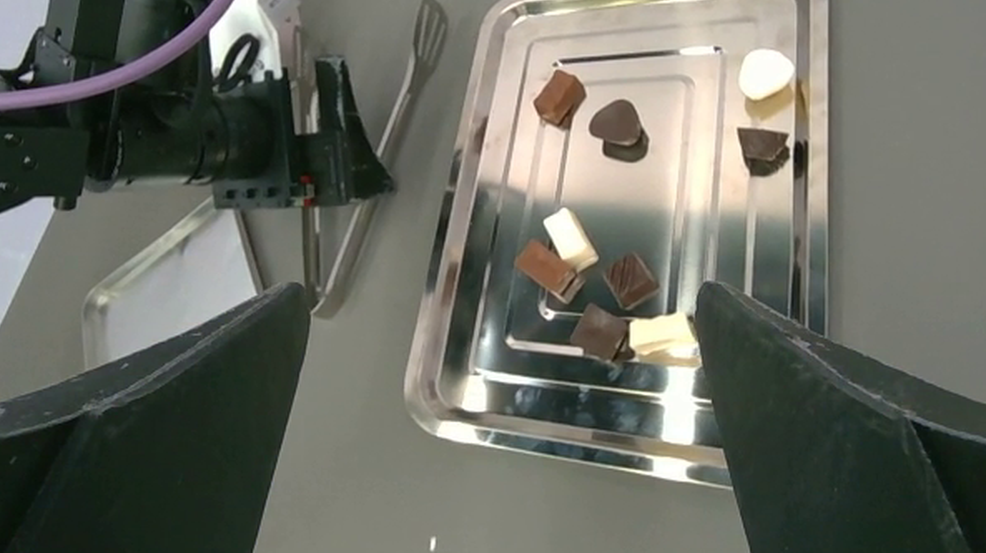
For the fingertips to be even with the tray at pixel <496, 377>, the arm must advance 4.3 inches.
